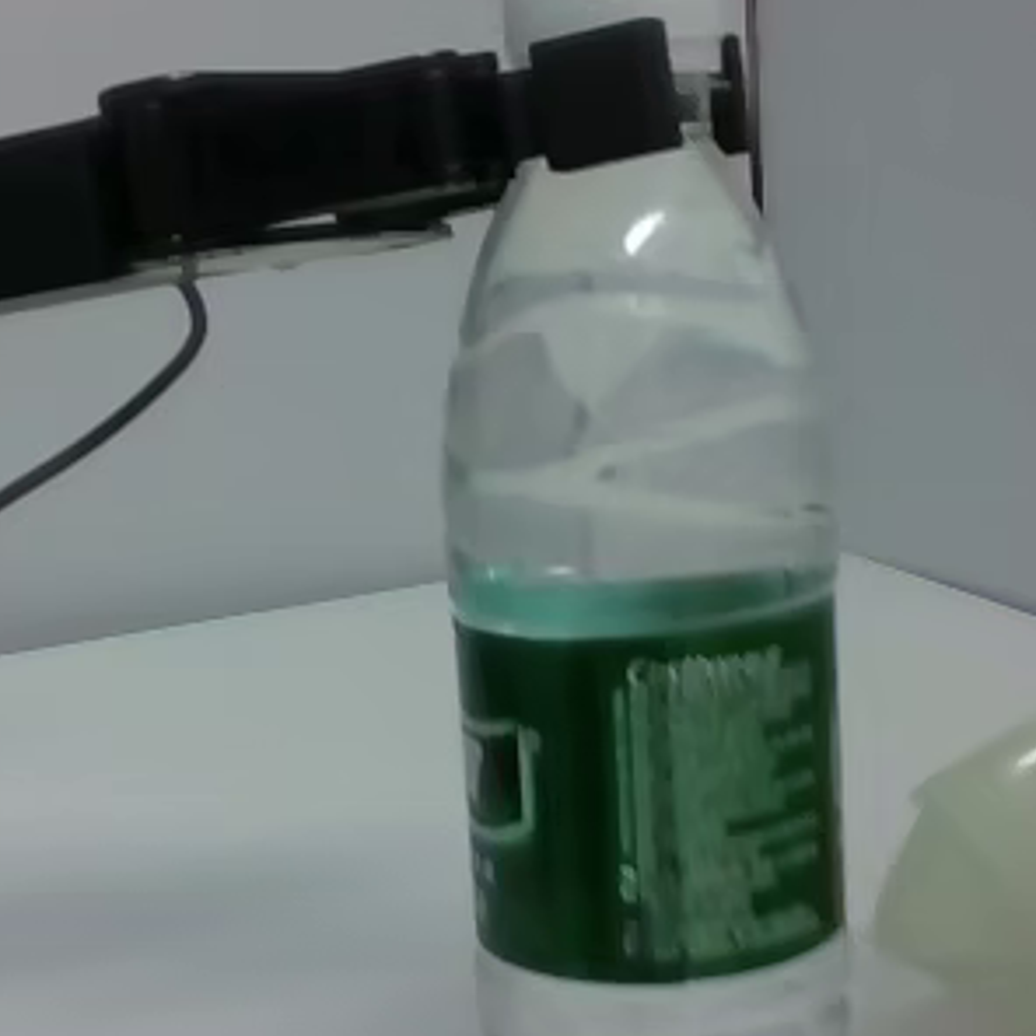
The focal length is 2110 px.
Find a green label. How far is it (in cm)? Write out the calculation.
Pixel: (645, 775)
Edges: (471, 809), (834, 785)
Size in pixels = sqrt((834 - 471)^2 + (809 - 785)^2) = 364 px
Real size: about 5.4 cm
Distance from the camera = focal length * real size / size in pixels = 2110 * 5.4 / 364 = 31.3 cm
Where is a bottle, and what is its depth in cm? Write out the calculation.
Pixel: (638, 449)
Edges: (449, 562), (829, 535)
Size in pixels = sqrt((829 - 449)^2 + (562 - 535)^2) = 381 px
Real size: about 5.6 cm
Distance from the camera = focal length * real size / size in pixels = 2110 * 5.6 / 381 = 31.0 cm
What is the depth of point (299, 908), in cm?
52.3
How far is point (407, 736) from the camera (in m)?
0.649
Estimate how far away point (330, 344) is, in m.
0.814
